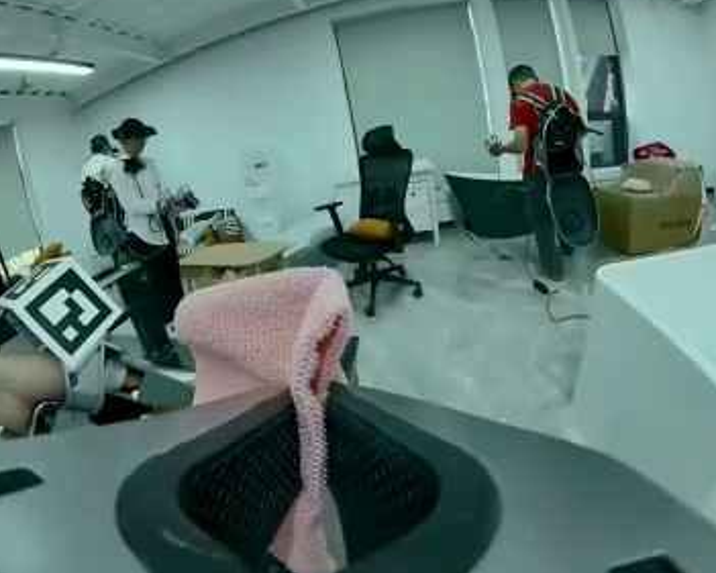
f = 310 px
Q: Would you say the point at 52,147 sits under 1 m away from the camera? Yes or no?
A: No
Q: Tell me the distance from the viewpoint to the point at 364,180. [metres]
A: 2.25 m
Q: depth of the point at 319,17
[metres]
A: 2.52 m
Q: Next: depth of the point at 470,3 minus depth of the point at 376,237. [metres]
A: 0.39 m
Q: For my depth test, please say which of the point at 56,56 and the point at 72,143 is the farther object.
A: The point at 72,143
